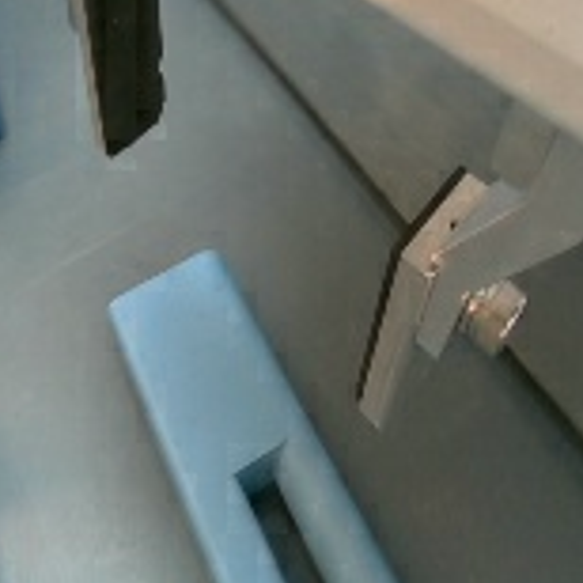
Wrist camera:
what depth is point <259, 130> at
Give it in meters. 0.321 meters
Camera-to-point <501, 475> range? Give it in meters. 0.229 meters
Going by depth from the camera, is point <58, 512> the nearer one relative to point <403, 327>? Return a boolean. false
